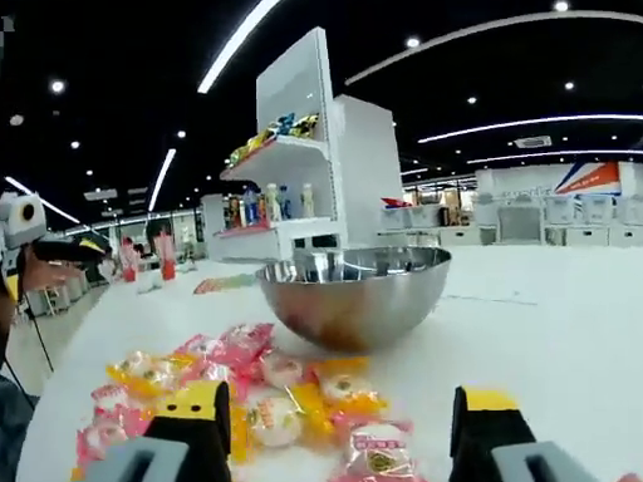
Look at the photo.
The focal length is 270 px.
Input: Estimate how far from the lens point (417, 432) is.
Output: about 12.0cm
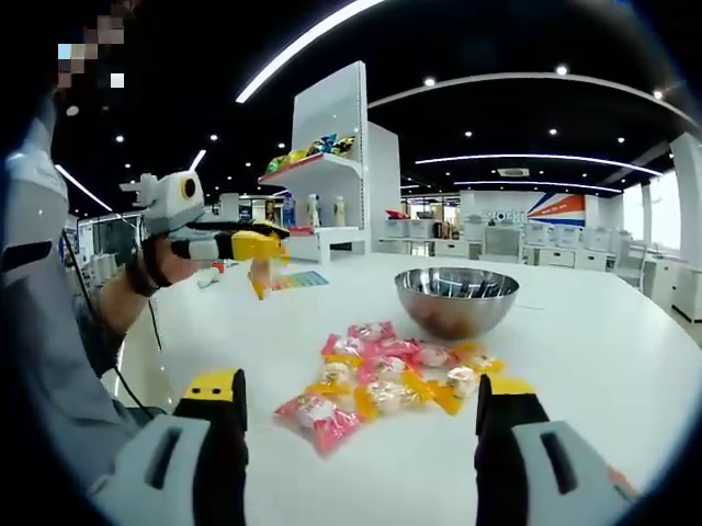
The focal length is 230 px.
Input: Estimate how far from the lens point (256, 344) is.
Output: about 32.3cm
